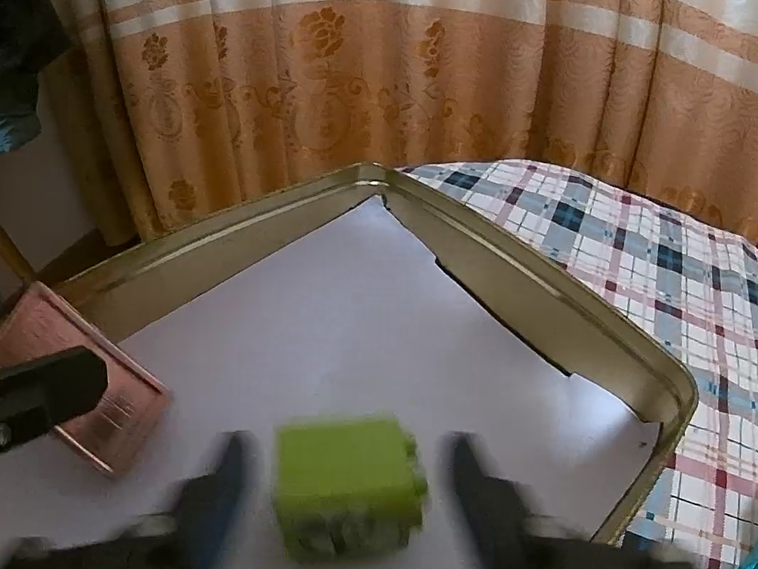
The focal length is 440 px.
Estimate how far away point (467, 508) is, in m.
0.083
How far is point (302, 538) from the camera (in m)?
0.114
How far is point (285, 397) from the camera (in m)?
0.173
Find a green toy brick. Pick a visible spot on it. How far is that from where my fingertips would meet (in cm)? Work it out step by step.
Where the fingertips would meet: at (349, 448), depth ≈ 12.9 cm
Green toy brick: at (350, 488), depth ≈ 11.3 cm
Forward = object depth - fingertip depth = 11.3 - 12.9 = -1.6 cm
Right of the fingertips ≈ 0.0 cm
Down from the fingertips ≈ 0.7 cm
Total distance = √(forward² + right² + down²) = √((-1.6)² + 0.0² + 0.7²) = 1.7 cm
